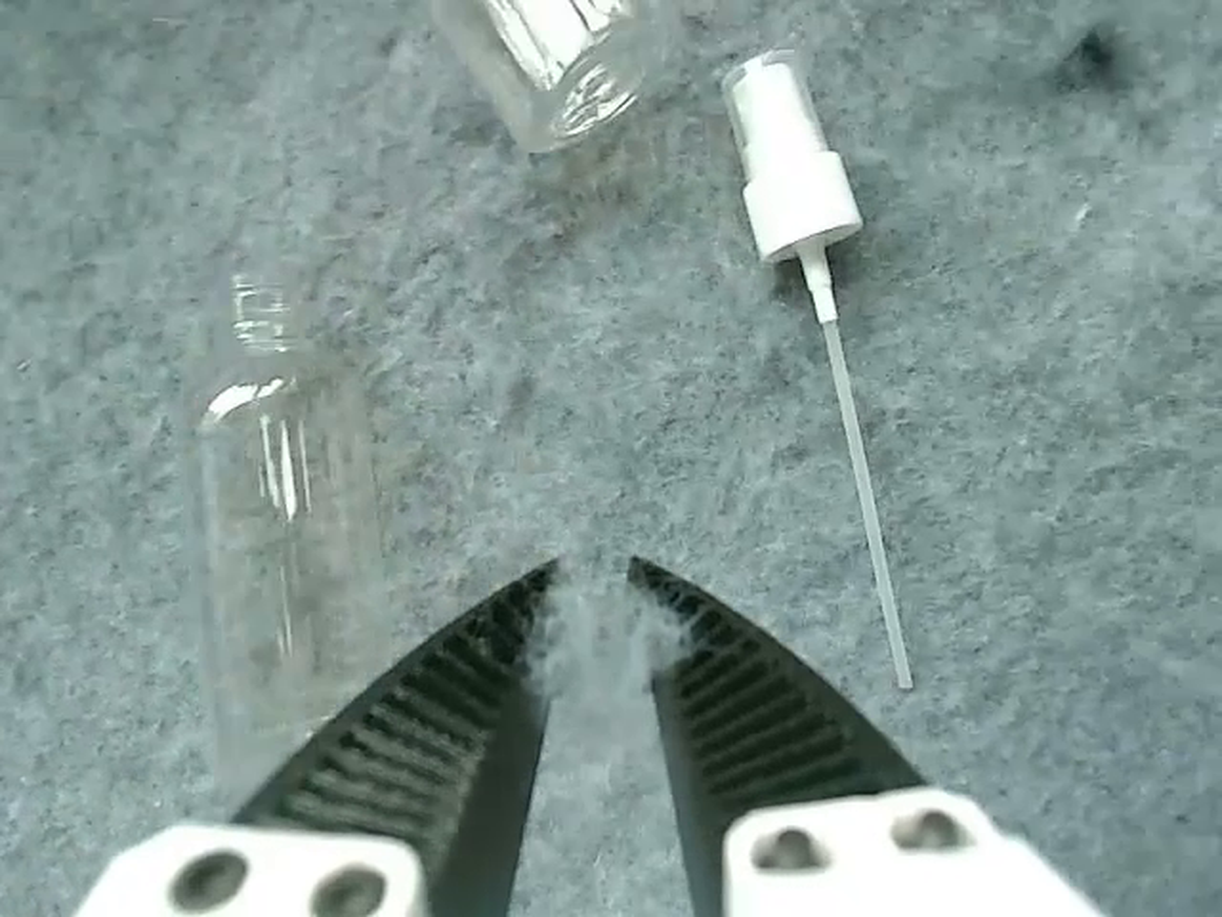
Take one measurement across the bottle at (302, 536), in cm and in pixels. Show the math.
Actual size: about 4.8 cm
Edge pixels: (199, 542), (378, 532)
Size in pixels = sqrt((378 - 199)^2 + (542 - 532)^2) = 179 px
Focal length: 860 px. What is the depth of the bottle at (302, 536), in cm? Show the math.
Distance = focal length * actual size / size in pixels = 860 * 4.8 / 179 = 23.1 cm
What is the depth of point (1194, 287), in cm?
19.2
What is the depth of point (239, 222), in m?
0.217
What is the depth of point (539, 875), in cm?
21.9
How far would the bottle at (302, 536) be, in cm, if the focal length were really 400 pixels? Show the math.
Distance = focal length * actual size / size in pixels = 400 * 4.8 / 179 = 10.7 cm
